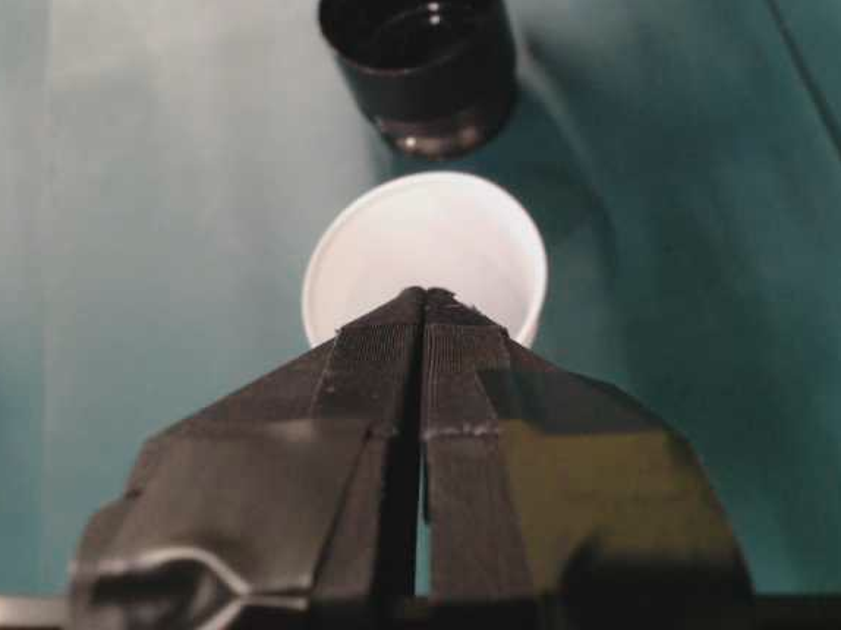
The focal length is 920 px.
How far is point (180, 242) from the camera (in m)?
0.392
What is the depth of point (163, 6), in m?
0.457
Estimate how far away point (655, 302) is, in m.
0.339
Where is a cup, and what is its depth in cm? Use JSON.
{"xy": [410, 13], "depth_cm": 39.4}
